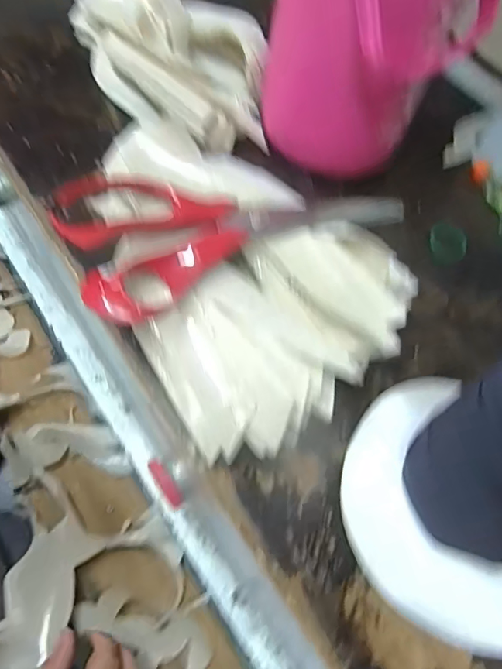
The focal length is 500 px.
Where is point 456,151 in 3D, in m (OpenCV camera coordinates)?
(0.176, -0.157, 0.429)

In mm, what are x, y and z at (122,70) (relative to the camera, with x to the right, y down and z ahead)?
(-99, -203, 386)

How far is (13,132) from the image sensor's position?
1.238 feet

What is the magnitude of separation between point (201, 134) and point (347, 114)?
0.338ft

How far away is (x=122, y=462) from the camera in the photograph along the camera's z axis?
1.852ft

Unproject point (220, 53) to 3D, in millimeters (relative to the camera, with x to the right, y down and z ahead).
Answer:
(-25, -232, 413)

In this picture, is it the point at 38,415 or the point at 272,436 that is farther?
the point at 38,415

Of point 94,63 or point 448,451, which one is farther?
point 94,63

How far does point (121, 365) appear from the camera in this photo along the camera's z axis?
502mm

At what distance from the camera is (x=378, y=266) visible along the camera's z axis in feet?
0.978

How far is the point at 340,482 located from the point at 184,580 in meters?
0.323

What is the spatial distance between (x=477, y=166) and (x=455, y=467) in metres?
0.292

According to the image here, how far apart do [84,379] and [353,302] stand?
33.4 cm

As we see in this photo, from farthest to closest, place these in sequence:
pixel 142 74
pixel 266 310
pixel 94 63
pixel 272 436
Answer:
pixel 94 63 → pixel 142 74 → pixel 266 310 → pixel 272 436

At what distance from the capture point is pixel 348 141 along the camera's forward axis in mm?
365

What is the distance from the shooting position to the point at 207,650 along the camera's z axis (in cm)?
48.9

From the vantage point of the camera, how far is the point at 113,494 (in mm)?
556

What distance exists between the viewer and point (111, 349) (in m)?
0.510

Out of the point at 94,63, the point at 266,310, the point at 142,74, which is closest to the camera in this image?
the point at 266,310

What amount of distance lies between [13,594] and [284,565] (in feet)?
1.169

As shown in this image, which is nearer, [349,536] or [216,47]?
[349,536]

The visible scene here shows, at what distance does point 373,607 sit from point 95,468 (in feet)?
1.320

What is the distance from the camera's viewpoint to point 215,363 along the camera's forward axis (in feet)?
0.808
